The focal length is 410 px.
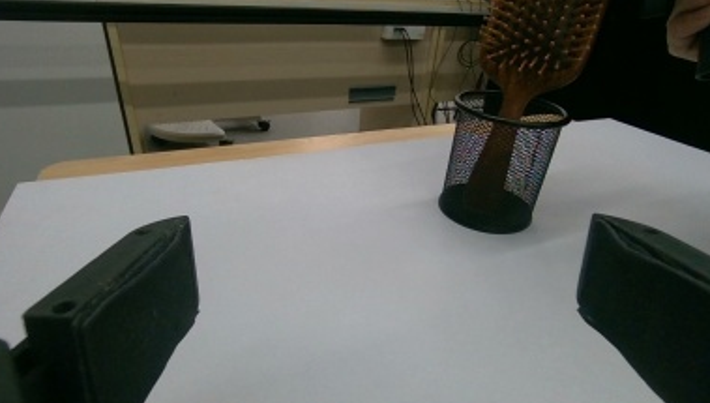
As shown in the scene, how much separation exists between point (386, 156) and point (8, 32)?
1168 millimetres

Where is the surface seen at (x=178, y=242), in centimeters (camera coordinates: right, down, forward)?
(-3.6, 0.8, 8.1)

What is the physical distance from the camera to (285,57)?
4.687ft

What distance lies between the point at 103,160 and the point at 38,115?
0.956m

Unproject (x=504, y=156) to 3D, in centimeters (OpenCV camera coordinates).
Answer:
(11.3, -3.4, 31.1)

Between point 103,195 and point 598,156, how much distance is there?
1.827ft

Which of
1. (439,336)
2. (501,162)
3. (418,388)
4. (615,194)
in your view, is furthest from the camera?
(615,194)

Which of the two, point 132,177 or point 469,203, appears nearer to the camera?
point 469,203

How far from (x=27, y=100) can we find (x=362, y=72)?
1086mm

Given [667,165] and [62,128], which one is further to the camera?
[62,128]

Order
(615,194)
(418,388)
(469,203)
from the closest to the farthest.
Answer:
(418,388)
(469,203)
(615,194)

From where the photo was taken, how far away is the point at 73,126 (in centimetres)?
119.1

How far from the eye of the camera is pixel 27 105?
111.5 cm

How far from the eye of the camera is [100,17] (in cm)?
87.9

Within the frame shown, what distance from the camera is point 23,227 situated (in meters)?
0.293

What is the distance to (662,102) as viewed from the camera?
3.395ft

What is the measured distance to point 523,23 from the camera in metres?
0.313

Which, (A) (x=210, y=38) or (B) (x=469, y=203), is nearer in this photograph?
(B) (x=469, y=203)

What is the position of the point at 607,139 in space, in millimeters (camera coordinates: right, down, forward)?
(359, -87, 585)

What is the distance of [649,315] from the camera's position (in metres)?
0.074

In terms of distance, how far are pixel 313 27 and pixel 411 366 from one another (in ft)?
4.582

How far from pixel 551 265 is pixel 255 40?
129.0cm

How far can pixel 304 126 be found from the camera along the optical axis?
2065 mm
